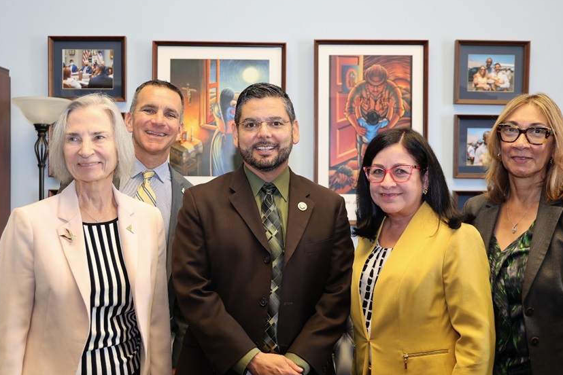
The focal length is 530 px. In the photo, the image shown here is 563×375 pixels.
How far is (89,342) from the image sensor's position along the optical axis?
1.76 m

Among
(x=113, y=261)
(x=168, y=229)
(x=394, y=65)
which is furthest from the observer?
(x=394, y=65)

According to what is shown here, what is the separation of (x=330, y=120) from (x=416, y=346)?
6.71ft

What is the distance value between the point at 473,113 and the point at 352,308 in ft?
7.02

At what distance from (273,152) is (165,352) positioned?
0.85m

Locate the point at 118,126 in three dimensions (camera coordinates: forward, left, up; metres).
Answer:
(1.97, 0.60, 0.23)

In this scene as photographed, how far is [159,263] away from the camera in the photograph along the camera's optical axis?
2.02 m

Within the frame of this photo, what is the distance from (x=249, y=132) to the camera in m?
2.03

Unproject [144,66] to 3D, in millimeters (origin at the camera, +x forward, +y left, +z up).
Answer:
(3558, 911, 804)

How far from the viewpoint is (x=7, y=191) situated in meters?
3.53

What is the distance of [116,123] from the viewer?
1965 millimetres

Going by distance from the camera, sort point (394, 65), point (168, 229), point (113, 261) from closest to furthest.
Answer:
point (113, 261) < point (168, 229) < point (394, 65)

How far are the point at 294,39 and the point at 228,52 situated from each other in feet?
1.49

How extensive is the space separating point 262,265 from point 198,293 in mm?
247

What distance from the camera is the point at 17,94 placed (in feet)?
11.8

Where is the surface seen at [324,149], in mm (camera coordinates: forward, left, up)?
(3549, -291, 258)

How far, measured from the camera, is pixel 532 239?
72.5 inches

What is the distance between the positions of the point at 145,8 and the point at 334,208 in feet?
7.38

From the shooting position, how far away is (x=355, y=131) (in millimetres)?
3547

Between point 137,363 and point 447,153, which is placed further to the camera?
point 447,153

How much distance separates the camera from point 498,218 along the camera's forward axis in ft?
6.69
